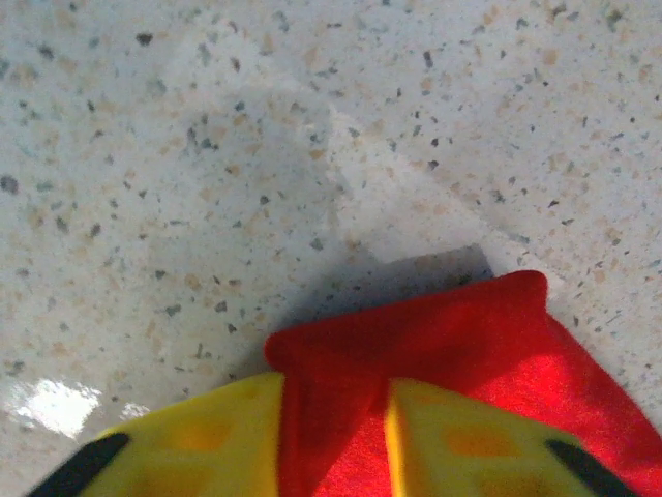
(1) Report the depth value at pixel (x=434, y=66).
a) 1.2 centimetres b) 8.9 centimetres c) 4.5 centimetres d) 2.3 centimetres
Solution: b) 8.9 centimetres
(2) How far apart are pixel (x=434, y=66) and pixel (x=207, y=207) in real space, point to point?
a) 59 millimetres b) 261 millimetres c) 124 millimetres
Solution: a) 59 millimetres
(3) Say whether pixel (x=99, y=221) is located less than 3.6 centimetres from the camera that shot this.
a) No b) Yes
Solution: a) No
